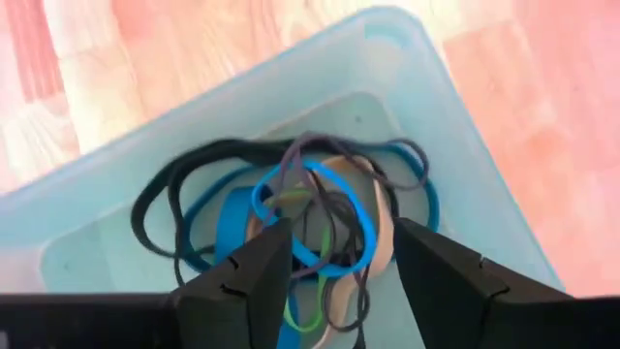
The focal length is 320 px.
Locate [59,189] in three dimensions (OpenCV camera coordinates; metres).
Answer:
(-0.159, 0.008, 0.196)

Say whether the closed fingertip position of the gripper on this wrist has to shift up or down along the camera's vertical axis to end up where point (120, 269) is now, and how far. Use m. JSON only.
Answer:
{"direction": "down", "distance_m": 0.038}

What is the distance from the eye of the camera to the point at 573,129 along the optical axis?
18.2cm

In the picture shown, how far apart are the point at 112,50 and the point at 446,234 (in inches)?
9.26

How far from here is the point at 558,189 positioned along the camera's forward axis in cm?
18.0

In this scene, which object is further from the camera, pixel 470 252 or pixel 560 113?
pixel 560 113

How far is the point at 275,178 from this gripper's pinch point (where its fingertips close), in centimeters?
6.3

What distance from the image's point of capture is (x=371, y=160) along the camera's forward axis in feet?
0.57

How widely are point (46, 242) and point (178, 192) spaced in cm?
9.5

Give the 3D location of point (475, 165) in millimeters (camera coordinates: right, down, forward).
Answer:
(94, -7, 183)

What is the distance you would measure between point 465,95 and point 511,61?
0.04 m

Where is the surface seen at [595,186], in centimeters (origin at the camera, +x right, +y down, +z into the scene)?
(16.1, 0.5, 17.9)

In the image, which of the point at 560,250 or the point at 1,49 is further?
the point at 1,49

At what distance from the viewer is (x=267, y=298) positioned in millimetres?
74

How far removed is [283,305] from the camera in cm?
9.2

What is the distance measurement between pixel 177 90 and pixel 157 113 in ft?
0.06

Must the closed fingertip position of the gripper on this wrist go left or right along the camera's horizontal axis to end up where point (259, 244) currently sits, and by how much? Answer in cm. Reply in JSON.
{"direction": "left", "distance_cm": 2.5}

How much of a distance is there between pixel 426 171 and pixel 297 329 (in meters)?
0.11

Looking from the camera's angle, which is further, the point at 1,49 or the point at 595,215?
the point at 1,49

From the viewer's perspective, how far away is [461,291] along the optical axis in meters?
0.07

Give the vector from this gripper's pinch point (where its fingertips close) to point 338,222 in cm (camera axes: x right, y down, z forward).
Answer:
(0.3, 0.6, 6.3)

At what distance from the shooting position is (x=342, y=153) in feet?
0.58

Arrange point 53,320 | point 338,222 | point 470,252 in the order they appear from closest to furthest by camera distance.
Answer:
1. point 53,320
2. point 470,252
3. point 338,222

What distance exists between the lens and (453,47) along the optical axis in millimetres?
189

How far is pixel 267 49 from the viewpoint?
0.640 ft

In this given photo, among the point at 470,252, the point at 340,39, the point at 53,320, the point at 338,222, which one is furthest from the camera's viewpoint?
the point at 340,39

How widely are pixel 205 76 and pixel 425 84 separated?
135mm
